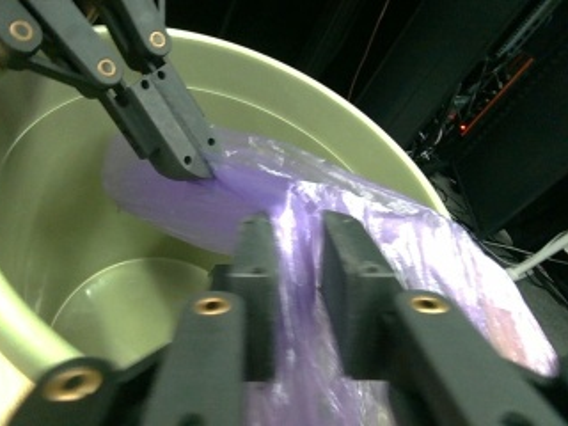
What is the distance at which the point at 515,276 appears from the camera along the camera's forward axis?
5.761 feet

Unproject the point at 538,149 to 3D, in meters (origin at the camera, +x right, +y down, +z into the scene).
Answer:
(0.991, -0.246, 1.550)

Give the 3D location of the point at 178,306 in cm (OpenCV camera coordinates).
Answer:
(-8.9, 7.8, 31.9)

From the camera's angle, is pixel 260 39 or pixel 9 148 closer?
pixel 9 148

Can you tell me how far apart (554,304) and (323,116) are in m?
2.026

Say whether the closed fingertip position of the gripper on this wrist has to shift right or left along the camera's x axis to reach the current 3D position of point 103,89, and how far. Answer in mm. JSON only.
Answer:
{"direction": "left", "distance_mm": 61}

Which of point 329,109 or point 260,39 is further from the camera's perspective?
point 260,39

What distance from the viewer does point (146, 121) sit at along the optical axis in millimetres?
128

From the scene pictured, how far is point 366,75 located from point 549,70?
75.4 centimetres

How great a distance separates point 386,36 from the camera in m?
1.420

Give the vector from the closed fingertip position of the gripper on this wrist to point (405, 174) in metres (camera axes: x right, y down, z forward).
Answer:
(0.067, -0.029, 0.114)

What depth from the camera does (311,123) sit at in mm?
254

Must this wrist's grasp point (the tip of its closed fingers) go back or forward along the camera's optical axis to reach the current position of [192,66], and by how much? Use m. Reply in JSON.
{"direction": "forward", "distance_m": 0.113}

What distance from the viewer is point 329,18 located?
138.3cm

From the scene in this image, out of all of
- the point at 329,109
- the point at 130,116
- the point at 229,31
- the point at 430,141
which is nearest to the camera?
the point at 130,116

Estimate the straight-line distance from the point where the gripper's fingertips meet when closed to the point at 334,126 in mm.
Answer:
153

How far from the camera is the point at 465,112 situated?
1887mm

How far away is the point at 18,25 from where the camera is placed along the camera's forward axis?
105 millimetres

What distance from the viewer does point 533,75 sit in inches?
66.39

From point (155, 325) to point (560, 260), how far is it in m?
2.029

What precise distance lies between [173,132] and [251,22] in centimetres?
145.9

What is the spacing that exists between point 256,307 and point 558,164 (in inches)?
67.59

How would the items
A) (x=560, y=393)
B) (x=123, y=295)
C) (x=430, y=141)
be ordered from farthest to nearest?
(x=430, y=141) → (x=123, y=295) → (x=560, y=393)

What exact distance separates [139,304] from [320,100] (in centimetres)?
21.0

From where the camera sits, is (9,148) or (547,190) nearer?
(9,148)

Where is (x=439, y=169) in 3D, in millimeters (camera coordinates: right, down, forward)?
(819, -231, 2087)

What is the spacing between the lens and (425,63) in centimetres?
141.4
